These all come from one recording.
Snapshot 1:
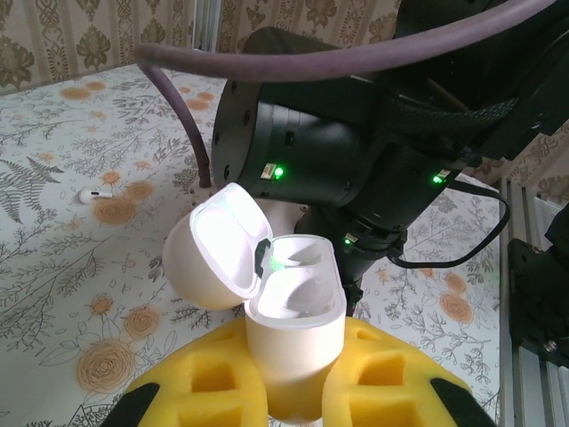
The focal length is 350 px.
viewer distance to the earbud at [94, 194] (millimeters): 369
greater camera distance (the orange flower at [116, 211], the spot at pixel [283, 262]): orange flower at [116, 211]
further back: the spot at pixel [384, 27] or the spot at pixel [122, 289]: spot at pixel [384, 27]
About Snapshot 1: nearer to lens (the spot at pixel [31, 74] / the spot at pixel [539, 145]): spot at pixel [31, 74]
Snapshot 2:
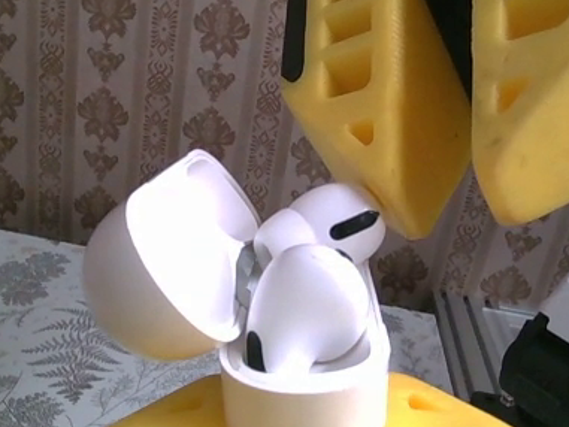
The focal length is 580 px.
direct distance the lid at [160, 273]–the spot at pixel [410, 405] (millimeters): 41
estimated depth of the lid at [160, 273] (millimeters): 63
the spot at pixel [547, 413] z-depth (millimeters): 430
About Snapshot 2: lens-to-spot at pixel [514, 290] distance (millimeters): 775
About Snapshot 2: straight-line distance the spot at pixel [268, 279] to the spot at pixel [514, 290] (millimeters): 773
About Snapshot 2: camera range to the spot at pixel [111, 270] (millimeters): 66
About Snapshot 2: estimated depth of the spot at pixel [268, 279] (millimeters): 73
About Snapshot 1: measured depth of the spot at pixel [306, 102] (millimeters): 133
